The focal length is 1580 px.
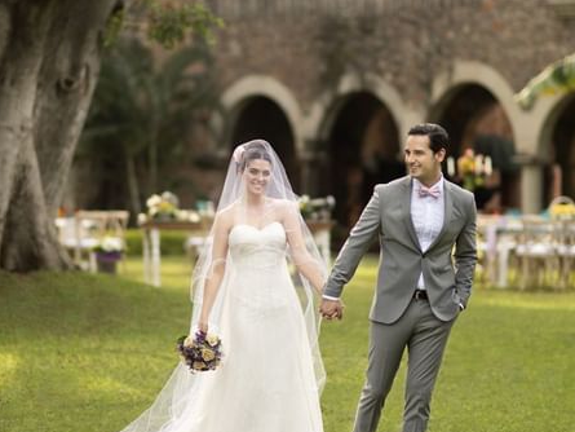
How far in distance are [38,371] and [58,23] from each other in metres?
5.62

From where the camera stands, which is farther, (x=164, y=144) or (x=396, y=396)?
(x=164, y=144)

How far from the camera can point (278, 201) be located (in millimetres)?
8179

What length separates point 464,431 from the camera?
965 cm

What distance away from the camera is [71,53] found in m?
17.1

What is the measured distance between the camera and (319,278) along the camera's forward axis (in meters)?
8.06

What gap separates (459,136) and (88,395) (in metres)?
22.8

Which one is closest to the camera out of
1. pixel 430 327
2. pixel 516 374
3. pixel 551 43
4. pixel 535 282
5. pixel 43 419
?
pixel 430 327

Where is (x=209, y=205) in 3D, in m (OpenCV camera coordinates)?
(-1.12, -0.16, 22.81)

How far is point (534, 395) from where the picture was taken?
1115 centimetres

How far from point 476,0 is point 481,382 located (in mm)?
18304

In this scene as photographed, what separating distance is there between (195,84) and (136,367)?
20.4 metres

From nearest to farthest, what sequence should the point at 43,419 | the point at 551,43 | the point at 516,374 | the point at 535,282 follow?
the point at 43,419 < the point at 516,374 < the point at 535,282 < the point at 551,43

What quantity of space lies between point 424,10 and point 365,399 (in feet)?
75.5

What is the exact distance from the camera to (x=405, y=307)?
738 centimetres

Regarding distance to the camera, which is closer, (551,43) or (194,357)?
(194,357)

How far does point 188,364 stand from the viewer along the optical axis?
782cm

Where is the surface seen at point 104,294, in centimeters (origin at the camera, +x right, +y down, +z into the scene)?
(-184, 78, 1591)

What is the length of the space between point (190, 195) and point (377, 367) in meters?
25.0

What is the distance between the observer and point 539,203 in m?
29.0

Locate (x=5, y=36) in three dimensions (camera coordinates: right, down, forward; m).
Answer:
(-2.77, -1.76, 15.56)

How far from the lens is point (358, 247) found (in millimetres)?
7491

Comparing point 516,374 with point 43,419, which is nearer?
point 43,419
